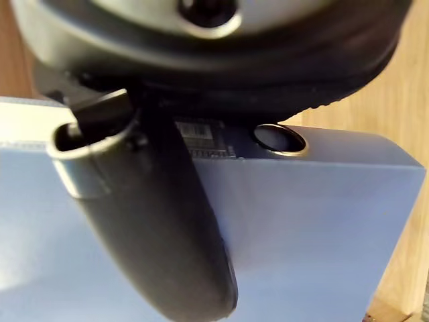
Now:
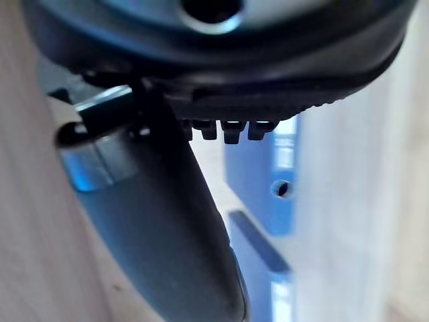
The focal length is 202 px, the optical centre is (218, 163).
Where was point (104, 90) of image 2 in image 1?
moved
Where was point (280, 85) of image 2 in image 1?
on the gripper
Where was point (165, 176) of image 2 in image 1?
on the gripper
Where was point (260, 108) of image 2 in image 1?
on the gripper
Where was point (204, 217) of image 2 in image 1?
on the gripper
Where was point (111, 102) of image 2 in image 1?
on the gripper
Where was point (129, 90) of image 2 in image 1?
moved
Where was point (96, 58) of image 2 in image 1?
on the gripper
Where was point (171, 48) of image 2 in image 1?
on the gripper
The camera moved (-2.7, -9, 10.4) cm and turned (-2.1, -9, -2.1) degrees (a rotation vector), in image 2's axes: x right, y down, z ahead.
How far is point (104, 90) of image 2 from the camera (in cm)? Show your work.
Match in image 1: it moved, so can't triangulate
Depth ≈ 5.2 cm
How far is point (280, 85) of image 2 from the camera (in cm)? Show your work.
Match in image 1: it moves with the camera, so can't triangulate
Depth ≈ 5.6 cm
